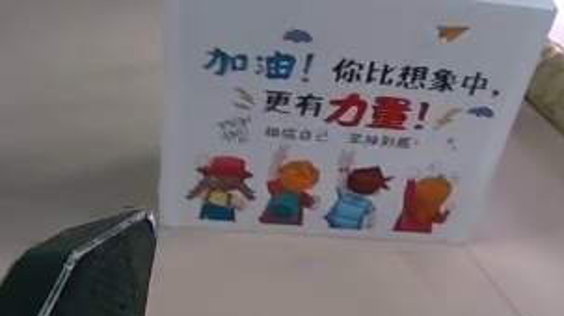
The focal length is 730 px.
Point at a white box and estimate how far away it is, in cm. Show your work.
Position in the image: (354, 52)
Endpoints: (167, 53), (531, 72)
Apparent span = √((531 − 167)² + (72 − 53)²) = 364 px
Real span ≈ 16.7 cm
Depth = focal length × real span ÷ apparent span = 730 × 16.7 ÷ 364 = 33.5 cm
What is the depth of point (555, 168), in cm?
47.6
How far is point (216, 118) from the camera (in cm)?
34.6
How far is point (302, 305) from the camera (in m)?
0.355
